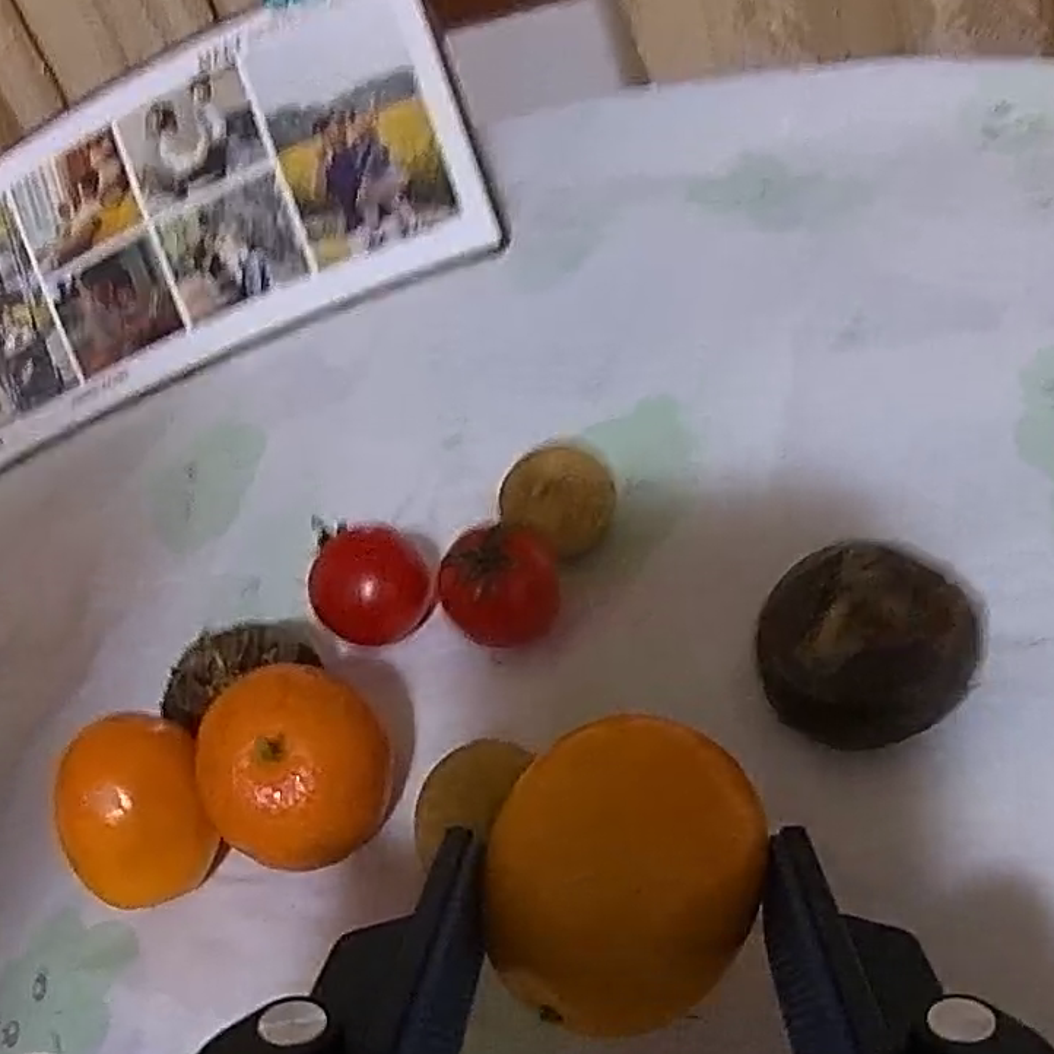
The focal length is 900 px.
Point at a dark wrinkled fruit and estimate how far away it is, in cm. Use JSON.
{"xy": [866, 638], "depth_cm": 14.5}
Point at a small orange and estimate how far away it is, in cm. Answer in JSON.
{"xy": [129, 816], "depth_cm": 15.3}
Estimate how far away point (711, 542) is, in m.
0.20
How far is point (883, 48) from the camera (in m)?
0.48
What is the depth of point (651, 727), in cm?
11.7
